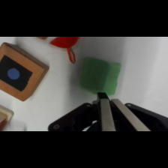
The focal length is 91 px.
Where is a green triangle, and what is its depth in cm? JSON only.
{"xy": [99, 76], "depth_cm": 19.5}
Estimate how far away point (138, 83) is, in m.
0.253
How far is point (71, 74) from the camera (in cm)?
22.9
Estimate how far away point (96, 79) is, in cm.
19.8
